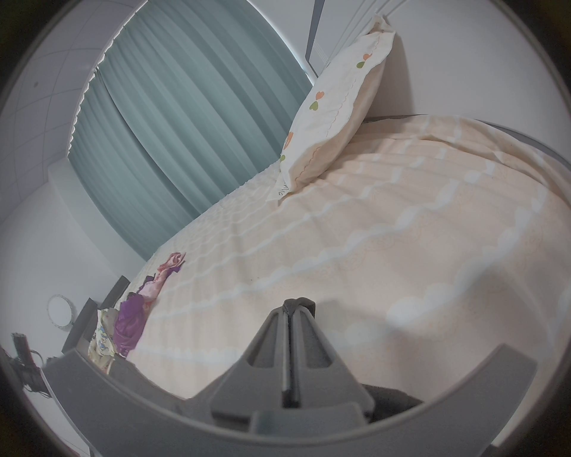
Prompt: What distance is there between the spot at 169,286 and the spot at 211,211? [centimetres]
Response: The distance is about 59.8 centimetres.

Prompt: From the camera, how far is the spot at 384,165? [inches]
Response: 7.9 inches from the camera.

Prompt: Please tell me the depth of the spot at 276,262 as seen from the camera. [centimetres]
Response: Somewhere near 17.6 centimetres.

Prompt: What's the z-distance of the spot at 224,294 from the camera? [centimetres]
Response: Depth: 18.3 centimetres.

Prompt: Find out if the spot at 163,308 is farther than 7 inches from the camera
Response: yes

